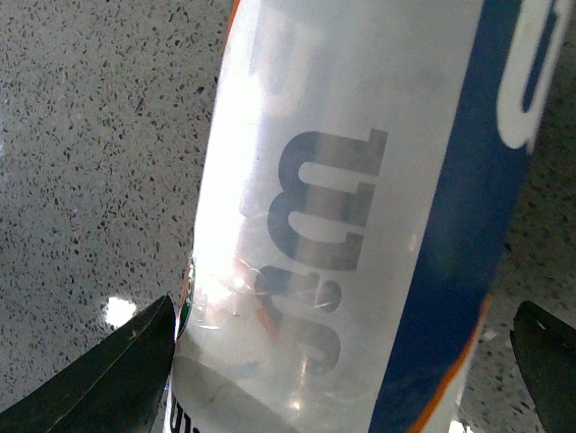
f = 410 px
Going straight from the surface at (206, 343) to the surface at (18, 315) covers 186 mm.
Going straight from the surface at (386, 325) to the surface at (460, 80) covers 43 mm.
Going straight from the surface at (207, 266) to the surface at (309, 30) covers 47 mm.
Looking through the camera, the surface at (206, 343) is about 81 mm away.
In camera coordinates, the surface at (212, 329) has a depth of 80 mm.
